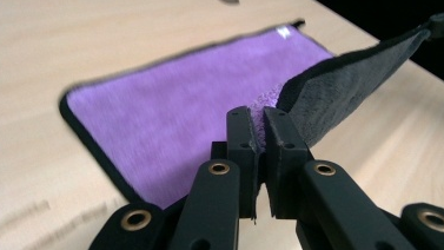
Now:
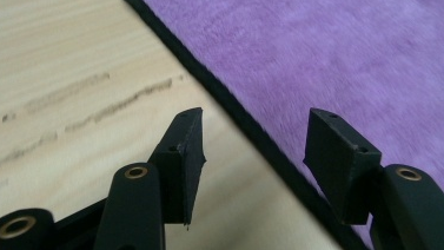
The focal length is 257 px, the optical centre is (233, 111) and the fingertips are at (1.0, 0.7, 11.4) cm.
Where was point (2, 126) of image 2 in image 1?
out of view
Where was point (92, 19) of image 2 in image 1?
[34, 144]
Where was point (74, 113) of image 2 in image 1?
[9, 246]
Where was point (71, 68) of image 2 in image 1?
[9, 197]
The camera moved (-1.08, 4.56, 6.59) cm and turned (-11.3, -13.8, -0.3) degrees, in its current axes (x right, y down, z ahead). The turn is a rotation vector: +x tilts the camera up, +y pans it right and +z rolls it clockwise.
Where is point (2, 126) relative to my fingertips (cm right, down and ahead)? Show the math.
Same point in image 1: out of view, so can't triangulate
Depth by eye ≈ 13.2 cm
Right of the camera = (x - centre x) * depth / focal length = (2 - 233) * 13.2 / 257 = -11.9 cm
Down from the camera = (y - centre y) * depth / focal length = (126 - 111) * 13.2 / 257 = 0.8 cm
Offset = (right, down, depth) - fingertips = (-11.9, 0.8, 13.2) - (1.0, 0.7, 11.4) = (-12.9, 0.1, 1.8) cm
Between the fingers? no
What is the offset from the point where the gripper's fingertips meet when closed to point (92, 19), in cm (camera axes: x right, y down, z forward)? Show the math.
Same point in image 1: (34, 144)
Lens distortion: small
With the camera's turn undone = (34, 144) rotated by (11.3, 13.8, 0.3) degrees = (120, 91)
Parallax in y = 91 - 19 = 72 px
Pixels from centre = 91 - 111 = -20 px
Depth = (focal length * move down - pixels from centre * move ahead) / parallax = (257 * 4.56 - (-20) * 6.59) / 72 = (1171.92 - (-131.8)) / 72 = 1303.72 / 72 = 18.1 cm
Right of the camera = (x - centre x) * depth / focal length = (92 - 233) * 18.1 / 257 = -9.9 cm
Down from the camera = (y - centre y) * depth / focal length = (19 - 111) * 18.1 / 257 = -6.5 cm
Offset = (right, down, depth) - fingertips = (-9.9, -6.5, 18.1) - (1.0, 0.7, 11.4) = (-10.9, -7.2, 6.7) cm
Between the fingers? no
